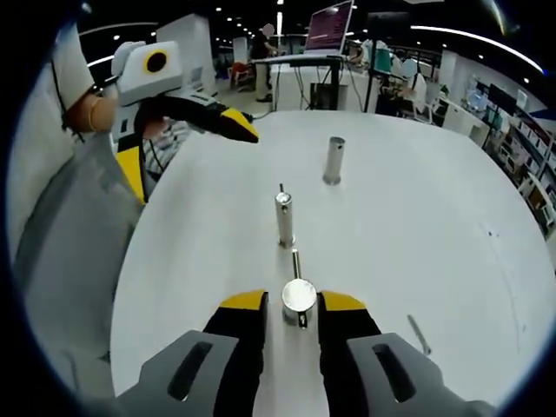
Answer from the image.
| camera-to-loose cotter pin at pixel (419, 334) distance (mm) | 112 |
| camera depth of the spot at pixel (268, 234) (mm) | 199 |
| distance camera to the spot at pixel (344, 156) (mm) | 302 |
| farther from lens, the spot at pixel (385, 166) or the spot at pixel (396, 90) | spot at pixel (396, 90) |
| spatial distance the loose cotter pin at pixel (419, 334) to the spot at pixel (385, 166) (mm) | 267 |
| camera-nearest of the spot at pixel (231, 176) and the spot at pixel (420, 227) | spot at pixel (420, 227) |
